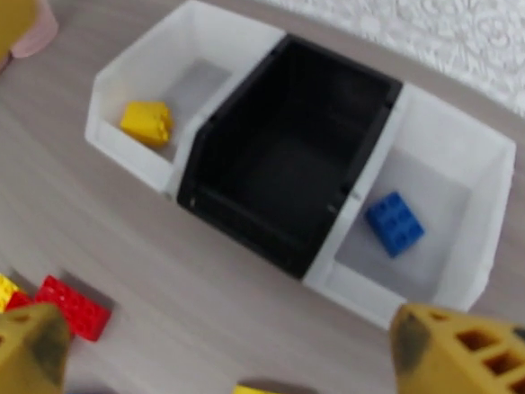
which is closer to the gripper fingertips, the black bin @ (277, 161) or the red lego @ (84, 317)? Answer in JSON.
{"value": "red lego"}
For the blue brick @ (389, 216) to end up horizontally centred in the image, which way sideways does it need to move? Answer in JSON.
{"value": "left"}
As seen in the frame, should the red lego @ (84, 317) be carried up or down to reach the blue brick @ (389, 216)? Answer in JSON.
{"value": "up"}
